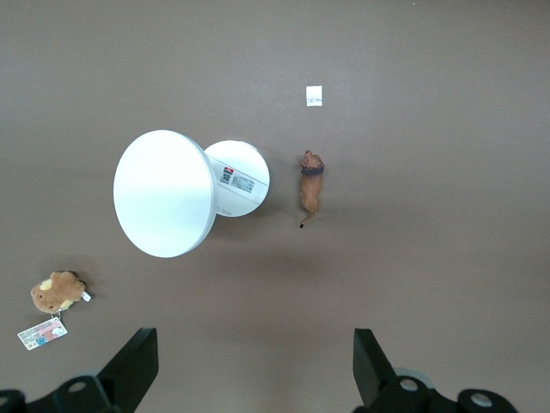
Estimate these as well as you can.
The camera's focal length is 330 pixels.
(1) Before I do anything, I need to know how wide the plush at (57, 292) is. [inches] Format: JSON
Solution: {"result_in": 2.1}
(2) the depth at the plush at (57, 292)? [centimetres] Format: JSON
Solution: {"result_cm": 55.6}
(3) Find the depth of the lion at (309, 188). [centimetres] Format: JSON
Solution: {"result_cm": 49.9}
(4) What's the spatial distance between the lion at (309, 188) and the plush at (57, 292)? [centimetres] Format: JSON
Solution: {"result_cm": 45.6}
